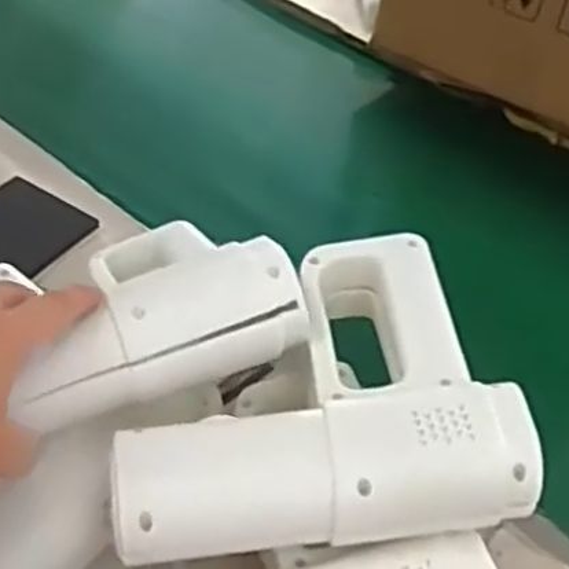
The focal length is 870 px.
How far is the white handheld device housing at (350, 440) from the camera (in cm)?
47.4
